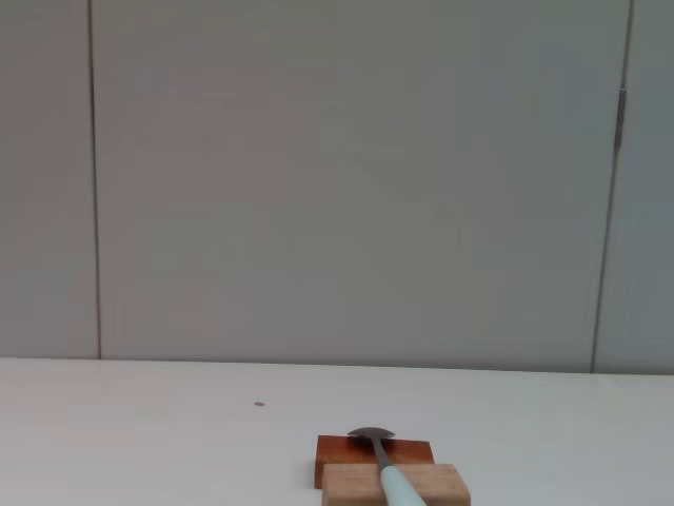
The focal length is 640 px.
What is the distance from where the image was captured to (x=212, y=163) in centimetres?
48.6

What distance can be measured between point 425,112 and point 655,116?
6.81 inches

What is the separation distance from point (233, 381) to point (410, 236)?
0.570 feet

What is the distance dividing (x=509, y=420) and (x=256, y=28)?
1.065 ft

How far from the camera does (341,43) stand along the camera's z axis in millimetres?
473

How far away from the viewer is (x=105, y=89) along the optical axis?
1.552 feet

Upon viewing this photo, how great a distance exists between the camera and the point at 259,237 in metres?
0.498

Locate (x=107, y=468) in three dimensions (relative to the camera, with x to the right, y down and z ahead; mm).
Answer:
(-116, 111, 338)

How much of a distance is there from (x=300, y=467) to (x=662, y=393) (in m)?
0.297

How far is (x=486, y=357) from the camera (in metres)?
0.521

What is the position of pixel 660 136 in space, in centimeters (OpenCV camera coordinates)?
(25.1, -9.0, 49.1)

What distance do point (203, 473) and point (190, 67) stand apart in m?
0.288

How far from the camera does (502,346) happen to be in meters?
0.520

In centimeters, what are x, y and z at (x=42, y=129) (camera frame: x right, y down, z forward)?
(-21.1, -9.3, 47.7)

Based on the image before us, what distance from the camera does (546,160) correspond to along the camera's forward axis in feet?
1.617

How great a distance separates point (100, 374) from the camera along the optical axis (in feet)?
1.564

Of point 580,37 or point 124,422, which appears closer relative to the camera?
point 124,422

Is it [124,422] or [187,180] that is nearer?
[124,422]

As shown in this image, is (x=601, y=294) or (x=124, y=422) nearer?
(x=124, y=422)

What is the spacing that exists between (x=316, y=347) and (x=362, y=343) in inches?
1.47

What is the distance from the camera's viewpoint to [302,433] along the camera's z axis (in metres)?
0.387
